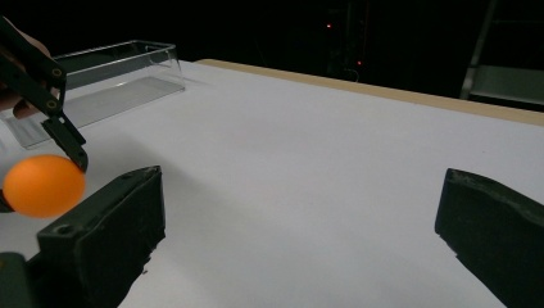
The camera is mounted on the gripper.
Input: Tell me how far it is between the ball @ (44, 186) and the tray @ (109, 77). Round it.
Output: Somewhere around 29 cm.
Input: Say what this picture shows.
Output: An orange ball is held by a dark gripper at the left of a white table, with a clear open container behind it.
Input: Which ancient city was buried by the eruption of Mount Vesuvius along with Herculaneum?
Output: Pompeii
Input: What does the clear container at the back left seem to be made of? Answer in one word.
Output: Plastic
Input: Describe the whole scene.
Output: A white table with a light wood-coloured edge stands in front of a dark background with a couple of small red lights. On the left, a dark gripper is at an orange ball, near a clear open container. Two dark gripper fingers reach in from the left and right edges of the view.
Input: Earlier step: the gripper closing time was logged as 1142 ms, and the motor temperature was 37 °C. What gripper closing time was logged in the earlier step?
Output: The logged gripper closing time was 1142 ms.
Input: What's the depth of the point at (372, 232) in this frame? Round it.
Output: About 21 cm.
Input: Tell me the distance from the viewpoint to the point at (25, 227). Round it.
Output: 24 cm or so.
